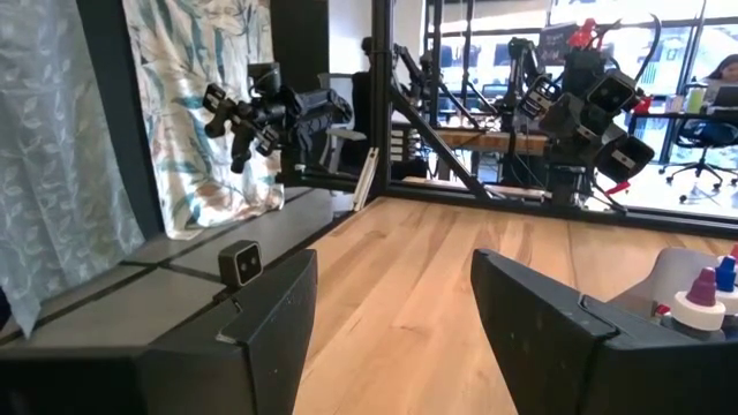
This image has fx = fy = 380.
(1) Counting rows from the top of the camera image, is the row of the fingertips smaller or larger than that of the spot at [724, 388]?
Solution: smaller
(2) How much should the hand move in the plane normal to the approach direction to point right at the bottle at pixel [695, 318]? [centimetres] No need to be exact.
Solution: 21 centimetres right, 10 centimetres down
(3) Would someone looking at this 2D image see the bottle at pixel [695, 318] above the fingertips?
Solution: no
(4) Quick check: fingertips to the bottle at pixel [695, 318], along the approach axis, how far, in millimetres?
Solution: roughly 114 millimetres
